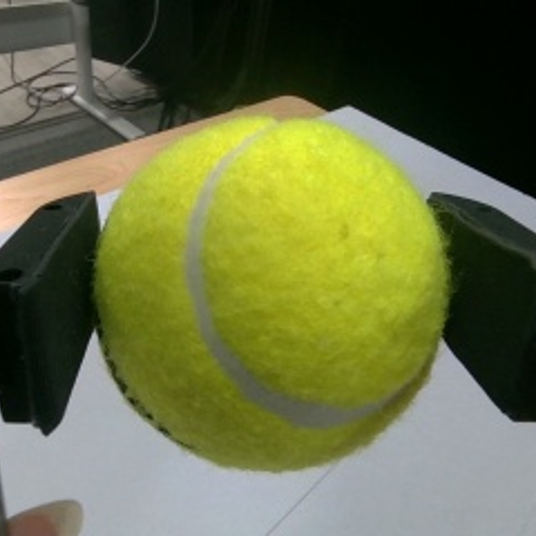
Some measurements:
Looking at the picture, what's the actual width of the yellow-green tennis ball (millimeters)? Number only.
53
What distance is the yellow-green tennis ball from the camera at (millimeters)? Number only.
61
